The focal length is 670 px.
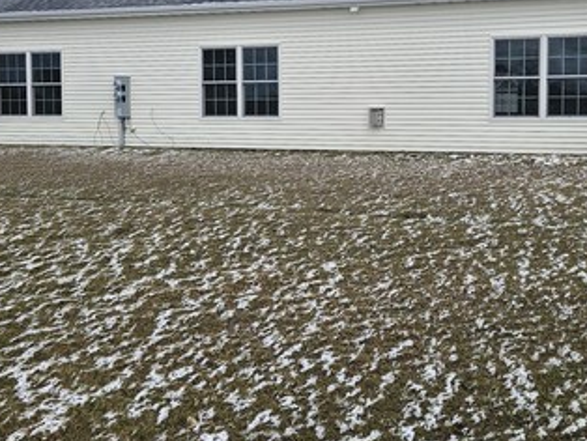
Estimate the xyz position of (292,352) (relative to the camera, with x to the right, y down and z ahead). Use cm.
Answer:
(0, 84, 449)

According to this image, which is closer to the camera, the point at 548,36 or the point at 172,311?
the point at 172,311

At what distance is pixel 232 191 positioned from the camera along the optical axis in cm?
910

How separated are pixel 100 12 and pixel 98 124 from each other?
2.42 meters

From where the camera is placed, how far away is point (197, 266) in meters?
6.12

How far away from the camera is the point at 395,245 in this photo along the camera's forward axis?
6.49 m

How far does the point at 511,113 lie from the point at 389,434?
9.95 m

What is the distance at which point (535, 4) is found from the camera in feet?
38.7

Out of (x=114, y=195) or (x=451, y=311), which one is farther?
(x=114, y=195)

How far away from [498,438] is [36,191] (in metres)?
7.57

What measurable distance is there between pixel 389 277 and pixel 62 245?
3279 mm

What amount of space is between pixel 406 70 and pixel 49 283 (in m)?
8.80

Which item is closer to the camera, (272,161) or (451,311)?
(451,311)

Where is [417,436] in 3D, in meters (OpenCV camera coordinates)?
(0.64, 1.10, 3.57)

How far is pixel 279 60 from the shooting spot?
13.6 metres

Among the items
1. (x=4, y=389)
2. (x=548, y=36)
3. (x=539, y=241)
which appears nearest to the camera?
(x=4, y=389)

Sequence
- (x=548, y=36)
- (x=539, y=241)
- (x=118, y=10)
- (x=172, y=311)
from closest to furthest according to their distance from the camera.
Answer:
(x=172, y=311), (x=539, y=241), (x=548, y=36), (x=118, y=10)

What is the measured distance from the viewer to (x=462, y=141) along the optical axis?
12.7 meters

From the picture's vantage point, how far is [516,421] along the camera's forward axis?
11.9 feet

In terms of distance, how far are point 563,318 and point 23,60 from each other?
46.0ft

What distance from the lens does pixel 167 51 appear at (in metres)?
14.3

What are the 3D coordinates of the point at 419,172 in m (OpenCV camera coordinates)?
(1.98, -0.76, 10.43)

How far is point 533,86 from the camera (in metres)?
12.1
